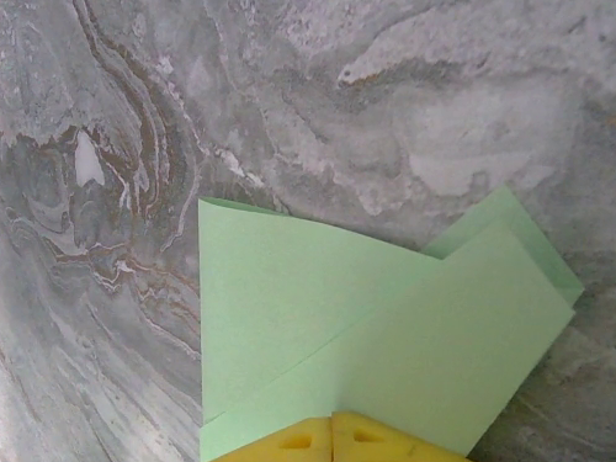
Estimate the distance between the camera and the surface at 65,201. In centimetres, please. Round it.
Answer: 18
Would you say the surface at 125,86 sits under 7 centimetres away from the camera? Reply YES or NO.
Answer: NO.
From where this photo was taken, how far away is the surface at 163,176 in centimetres? Round it.
Answer: 13
Along the optical axis, what's the offset from the surface at 498,361 to the surface at 26,307 in centimetres? Round it.
Answer: 17
Distance from the surface at 125,86 to the surface at 504,245 in centimetres? Round it.
Answer: 11
Determine the distance from the surface at 603,366 to the surface at 163,176. In centimetres, please. Round it.
Answer: 11
How far is the surface at 504,245 from me, looking through this camera in centimetres? Round it.
Answer: 6
Is the separation between the surface at 603,366 and the camera under 11 centimetres? Reply YES or NO.
Answer: YES.
